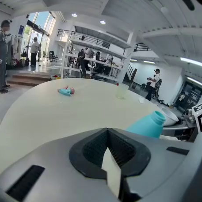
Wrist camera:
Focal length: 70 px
Q1. I'd like the distance from the camera to the bottle near (151, 125). Measure in millimetres.
A1. 93

Q2. Between the point at (88, 126) and the point at (152, 130), which is at greater depth?
A2. point at (88, 126)

Q3. which is nearer, the point at (158, 99) or the point at (132, 101)
A3. point at (132, 101)

Q4. Find the distance between the point at (118, 122) and the camera. Measure in millimetres.
A4. 258

